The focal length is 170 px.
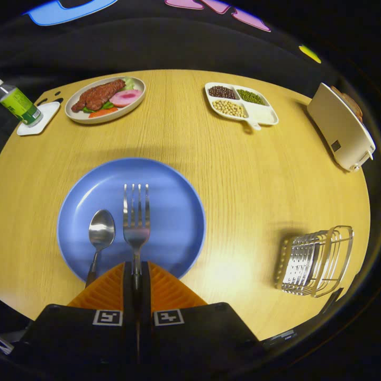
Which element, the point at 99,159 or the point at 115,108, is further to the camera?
the point at 115,108

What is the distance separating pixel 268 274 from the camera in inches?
8.22

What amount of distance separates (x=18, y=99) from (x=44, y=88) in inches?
14.20

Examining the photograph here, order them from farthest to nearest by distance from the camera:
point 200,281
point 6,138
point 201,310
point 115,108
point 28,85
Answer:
point 6,138, point 28,85, point 115,108, point 200,281, point 201,310

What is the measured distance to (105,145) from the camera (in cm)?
28.7

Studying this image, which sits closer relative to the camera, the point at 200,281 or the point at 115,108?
the point at 200,281

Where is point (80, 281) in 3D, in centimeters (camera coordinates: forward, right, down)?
(18.3, -15.0, 15.7)

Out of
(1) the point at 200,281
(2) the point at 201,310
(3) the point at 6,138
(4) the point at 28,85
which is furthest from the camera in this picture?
(3) the point at 6,138

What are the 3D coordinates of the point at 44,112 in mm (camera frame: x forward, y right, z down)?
(335, -413, -291)

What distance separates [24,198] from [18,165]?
0.12m

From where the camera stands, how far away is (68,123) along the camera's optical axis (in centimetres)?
31.6

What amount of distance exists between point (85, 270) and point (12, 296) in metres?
0.24

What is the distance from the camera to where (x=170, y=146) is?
0.952ft

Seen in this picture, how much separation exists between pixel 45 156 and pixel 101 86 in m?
0.26

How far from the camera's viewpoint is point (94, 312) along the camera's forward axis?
0.171 ft

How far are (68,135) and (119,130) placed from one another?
13.0 centimetres

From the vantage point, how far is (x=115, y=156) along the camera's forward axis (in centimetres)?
27.7

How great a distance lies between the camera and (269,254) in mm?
222

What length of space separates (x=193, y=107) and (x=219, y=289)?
0.38 m

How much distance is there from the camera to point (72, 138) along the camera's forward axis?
0.29 meters

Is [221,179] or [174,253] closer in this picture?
[174,253]

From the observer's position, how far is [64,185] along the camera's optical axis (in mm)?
247

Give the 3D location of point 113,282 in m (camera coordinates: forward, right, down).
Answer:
(0.094, -0.048, 0.073)
